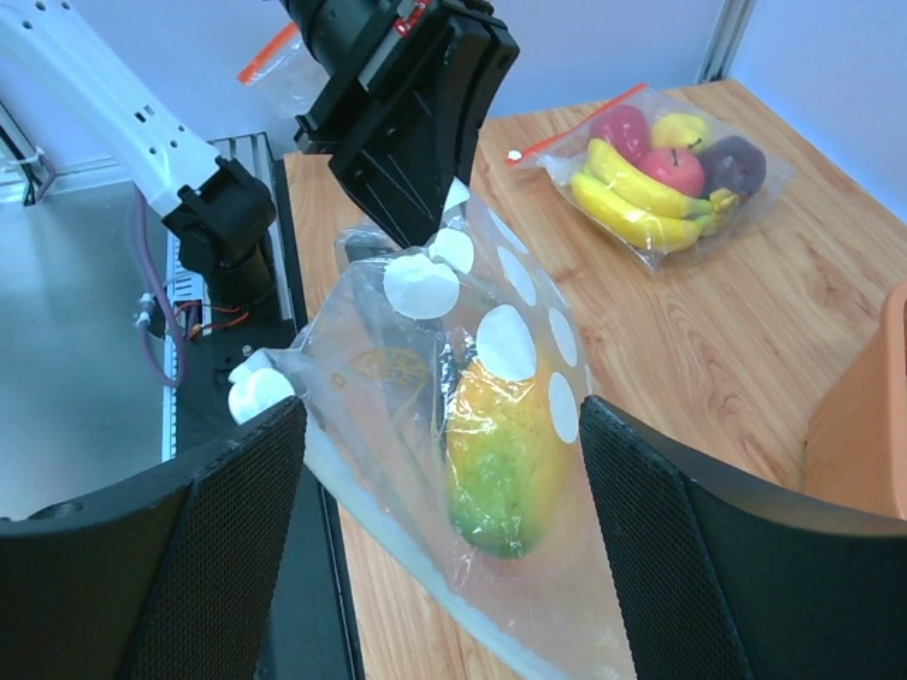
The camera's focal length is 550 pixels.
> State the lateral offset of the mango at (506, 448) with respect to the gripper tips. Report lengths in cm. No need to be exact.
2 centimetres to the right
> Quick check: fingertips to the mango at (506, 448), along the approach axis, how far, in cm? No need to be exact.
approximately 2 centimetres
